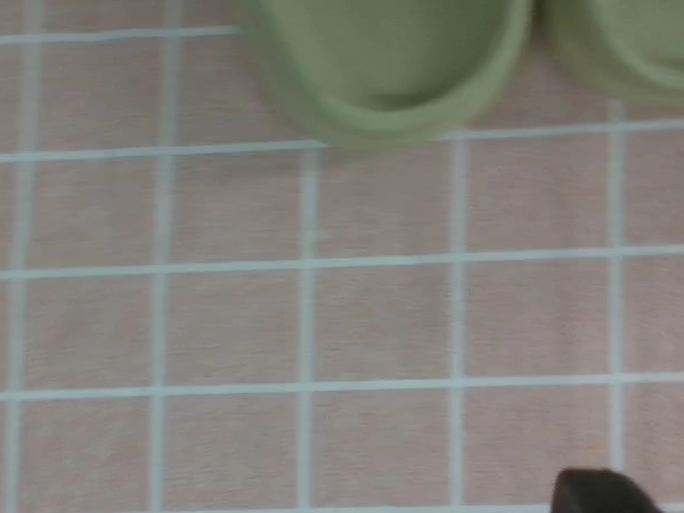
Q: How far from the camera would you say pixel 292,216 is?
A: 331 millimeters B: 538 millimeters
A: A
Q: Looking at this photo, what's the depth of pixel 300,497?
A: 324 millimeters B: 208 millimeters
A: A
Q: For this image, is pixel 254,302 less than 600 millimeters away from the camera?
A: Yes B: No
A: A
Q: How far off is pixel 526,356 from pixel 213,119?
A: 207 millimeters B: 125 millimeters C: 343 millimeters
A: B
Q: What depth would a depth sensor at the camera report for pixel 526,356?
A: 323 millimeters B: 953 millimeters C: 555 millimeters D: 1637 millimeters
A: A
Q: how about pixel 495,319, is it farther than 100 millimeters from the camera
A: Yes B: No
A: A
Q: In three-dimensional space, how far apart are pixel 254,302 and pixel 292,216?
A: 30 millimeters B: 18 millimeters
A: A
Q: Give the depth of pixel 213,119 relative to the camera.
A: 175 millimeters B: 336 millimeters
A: B
